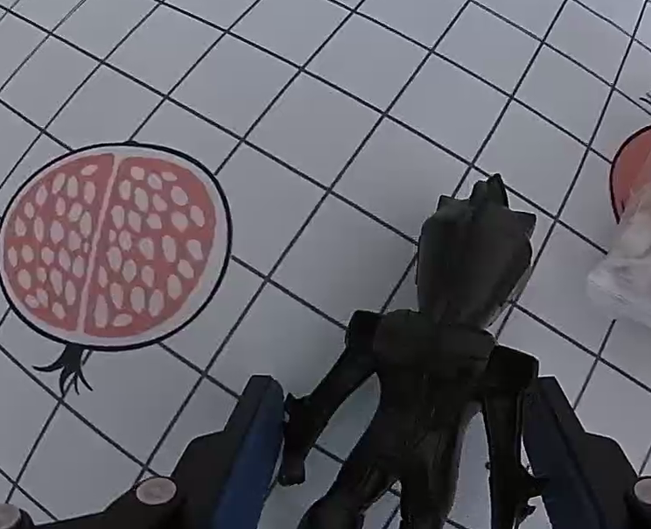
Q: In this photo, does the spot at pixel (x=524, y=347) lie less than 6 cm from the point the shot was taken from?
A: no
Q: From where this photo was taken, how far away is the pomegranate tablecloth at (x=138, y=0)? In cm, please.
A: 16.2 cm
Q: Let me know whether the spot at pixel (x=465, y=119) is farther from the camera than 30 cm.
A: no
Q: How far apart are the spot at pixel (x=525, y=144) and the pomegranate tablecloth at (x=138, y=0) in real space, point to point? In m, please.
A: 0.138 m
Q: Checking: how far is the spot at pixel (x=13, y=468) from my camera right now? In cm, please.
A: 12.3 cm
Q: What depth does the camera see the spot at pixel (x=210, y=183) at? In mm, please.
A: 144 mm
